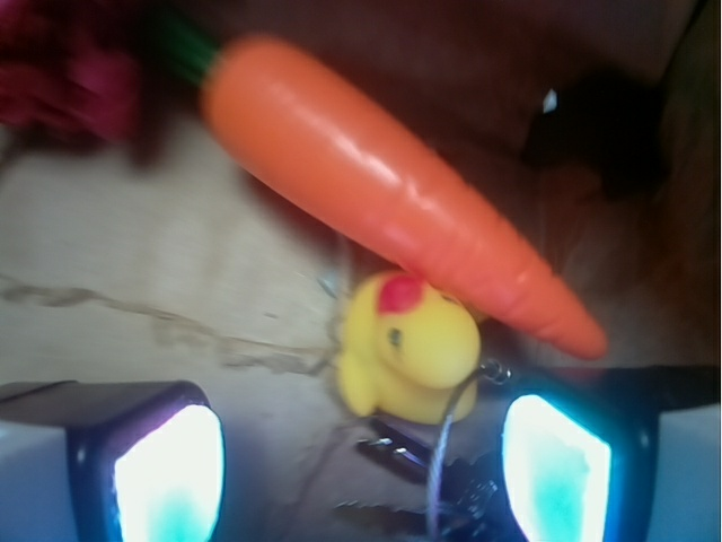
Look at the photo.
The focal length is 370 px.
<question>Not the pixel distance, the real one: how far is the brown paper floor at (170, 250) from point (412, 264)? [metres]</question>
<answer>Approx. 0.060 metres.</answer>
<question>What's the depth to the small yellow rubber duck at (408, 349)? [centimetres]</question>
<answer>Approx. 7.1 centimetres.</answer>
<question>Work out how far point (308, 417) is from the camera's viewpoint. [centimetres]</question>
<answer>Approx. 8.5 centimetres.</answer>
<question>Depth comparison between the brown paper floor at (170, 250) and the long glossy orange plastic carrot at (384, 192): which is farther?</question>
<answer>The brown paper floor.</answer>
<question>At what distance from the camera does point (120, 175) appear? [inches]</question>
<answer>Approx. 3.8 inches.</answer>
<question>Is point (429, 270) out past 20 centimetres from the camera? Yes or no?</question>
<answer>No.</answer>
